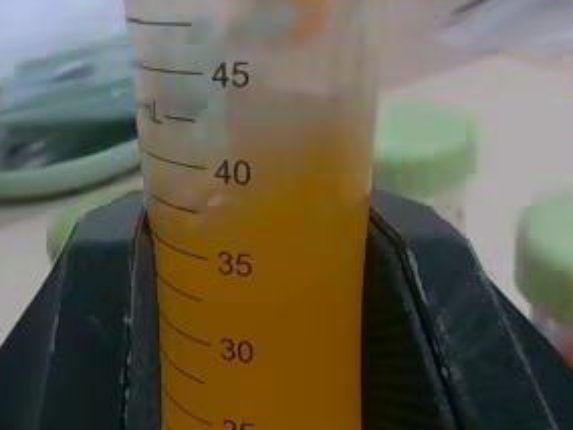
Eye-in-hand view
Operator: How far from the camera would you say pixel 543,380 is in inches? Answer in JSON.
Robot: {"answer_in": 3}
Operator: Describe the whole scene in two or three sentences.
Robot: A clear tube with printed volume markings, partly filled with orange liquid, stands between two dark gripper fingers. Behind it, blurry containers with light green caps sit on a pale surface. A blurry dark green object with a lighter rim is at the upper left.
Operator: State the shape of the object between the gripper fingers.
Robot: A tall cylinder
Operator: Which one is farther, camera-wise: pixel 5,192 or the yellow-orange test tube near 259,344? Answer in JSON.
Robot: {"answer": "pixel 5,192"}
